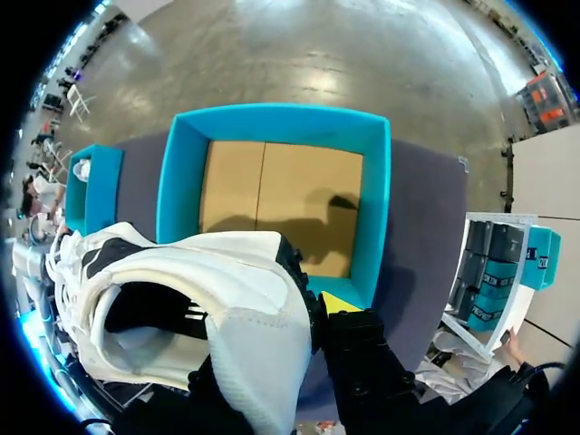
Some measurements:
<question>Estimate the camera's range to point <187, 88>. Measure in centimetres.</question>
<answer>116.7 cm from the camera.</answer>
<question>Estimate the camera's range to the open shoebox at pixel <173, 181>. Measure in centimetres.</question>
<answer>29.1 cm from the camera.</answer>
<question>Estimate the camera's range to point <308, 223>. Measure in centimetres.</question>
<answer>39.0 cm from the camera.</answer>
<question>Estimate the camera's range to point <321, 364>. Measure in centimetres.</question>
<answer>41.1 cm from the camera.</answer>
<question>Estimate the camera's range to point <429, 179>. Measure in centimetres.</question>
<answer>37.8 cm from the camera.</answer>
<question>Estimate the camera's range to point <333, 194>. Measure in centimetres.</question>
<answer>38.4 cm from the camera.</answer>
